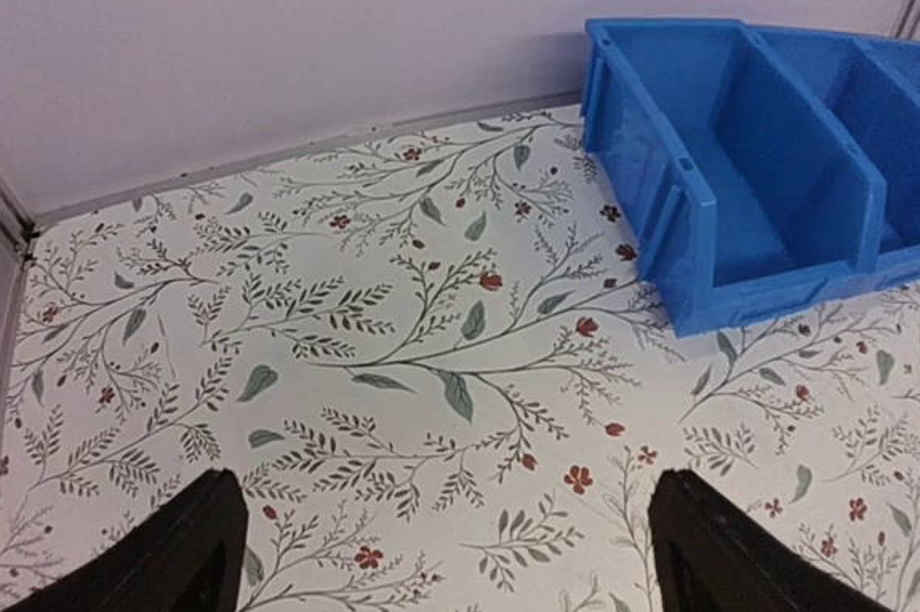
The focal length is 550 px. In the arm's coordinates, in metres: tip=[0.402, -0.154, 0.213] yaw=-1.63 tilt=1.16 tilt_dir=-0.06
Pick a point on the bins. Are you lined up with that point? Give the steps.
Bins: pixel (741, 171)
Where the gripper would land if it went straight down: (446, 580)
Offset right in the image ≈ 0.263 m
Offset up in the image ≈ 0.301 m
Image right, in the arm's axes = (cos(yaw), sin(yaw)) = (cos(-1.63), sin(-1.63)) = (-0.059, -0.998)
Image up, in the arm's axes = (-sin(yaw), cos(yaw)) = (0.998, -0.059)
Move = offset right × image right + offset up × image up = 0.263 × (-0.059, -0.998) + 0.301 × (0.998, -0.059) = (0.285, -0.280) m
New position = tip + move = (0.402, -0.154) + (0.285, -0.280) = (0.687, -0.434) m
Distance to move = √(0.285² + (-0.280)²) = 0.400 m
Lined up (within 0.02 m)? 0.400 ≥ 0.02, so no
